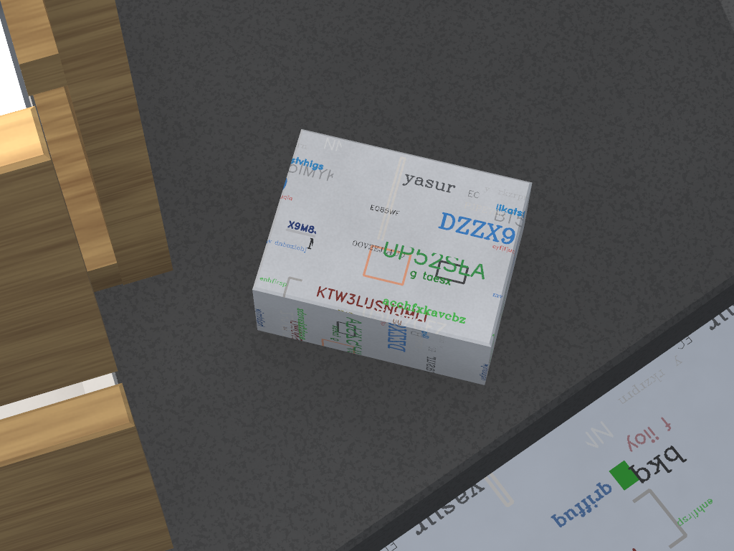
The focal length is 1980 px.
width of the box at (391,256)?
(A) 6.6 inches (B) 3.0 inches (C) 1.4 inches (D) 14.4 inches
(B)
